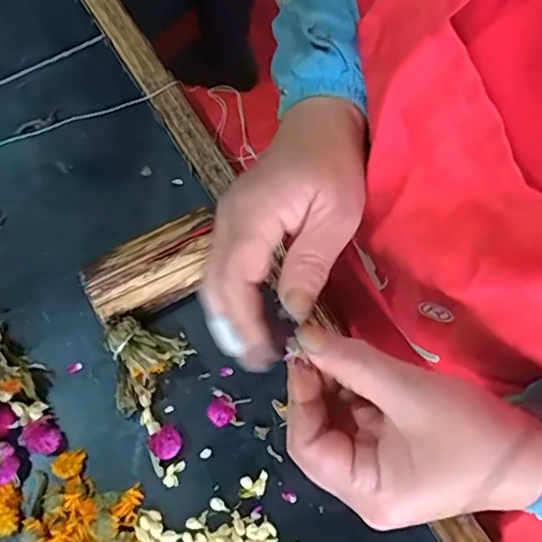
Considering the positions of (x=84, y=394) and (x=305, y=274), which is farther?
(x=84, y=394)

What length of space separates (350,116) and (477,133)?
77mm

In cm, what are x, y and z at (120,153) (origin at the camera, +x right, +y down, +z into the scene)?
(-11.6, -9.0, 44.7)

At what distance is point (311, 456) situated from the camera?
0.260 m

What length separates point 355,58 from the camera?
1.045 feet

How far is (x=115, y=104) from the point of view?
45.8cm

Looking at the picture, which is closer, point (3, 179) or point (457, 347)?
point (457, 347)

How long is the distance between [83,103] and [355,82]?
0.242 meters

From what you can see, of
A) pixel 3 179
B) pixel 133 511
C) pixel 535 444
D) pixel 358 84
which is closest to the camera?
pixel 535 444

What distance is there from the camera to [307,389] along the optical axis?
10.69 inches

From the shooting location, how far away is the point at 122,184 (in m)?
0.437

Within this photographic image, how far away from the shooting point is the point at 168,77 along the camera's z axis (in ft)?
1.522

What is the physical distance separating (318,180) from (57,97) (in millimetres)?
273

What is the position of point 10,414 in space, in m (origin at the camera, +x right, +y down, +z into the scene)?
(-0.163, 0.090, 0.362)

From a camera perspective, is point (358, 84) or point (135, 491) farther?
point (135, 491)

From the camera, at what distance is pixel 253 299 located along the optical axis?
284 millimetres

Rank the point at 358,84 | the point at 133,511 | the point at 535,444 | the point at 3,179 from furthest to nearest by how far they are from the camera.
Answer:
the point at 3,179, the point at 133,511, the point at 358,84, the point at 535,444

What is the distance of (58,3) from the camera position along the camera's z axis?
496mm

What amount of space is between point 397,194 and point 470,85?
0.213ft

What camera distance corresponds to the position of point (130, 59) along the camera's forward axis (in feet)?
1.545

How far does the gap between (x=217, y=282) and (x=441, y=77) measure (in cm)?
14.3

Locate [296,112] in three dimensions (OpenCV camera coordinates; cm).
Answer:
(1.4, -8.9, 32.6)

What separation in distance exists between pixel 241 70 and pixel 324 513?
2.623 feet
